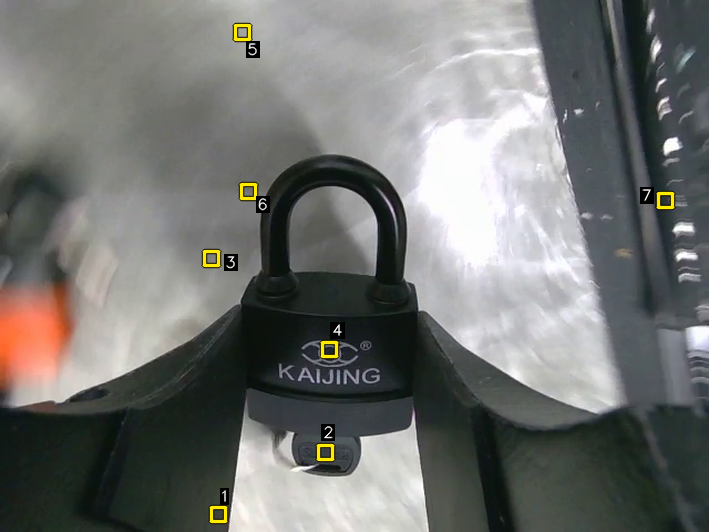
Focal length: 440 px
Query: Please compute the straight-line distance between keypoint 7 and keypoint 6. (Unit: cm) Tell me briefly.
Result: ~18 cm
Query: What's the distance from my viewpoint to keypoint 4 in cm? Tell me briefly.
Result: Approximately 13 cm.
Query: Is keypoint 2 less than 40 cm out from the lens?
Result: Yes
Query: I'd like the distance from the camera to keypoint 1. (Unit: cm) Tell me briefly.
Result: Approximately 10 cm.
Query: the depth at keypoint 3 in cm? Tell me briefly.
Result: 18 cm.
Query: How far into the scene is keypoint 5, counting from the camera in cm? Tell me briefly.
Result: About 15 cm from the camera.
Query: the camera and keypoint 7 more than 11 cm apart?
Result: Yes
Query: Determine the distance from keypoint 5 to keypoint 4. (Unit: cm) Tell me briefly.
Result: Looks like 11 cm.
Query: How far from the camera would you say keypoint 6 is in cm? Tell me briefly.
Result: 17 cm or so.
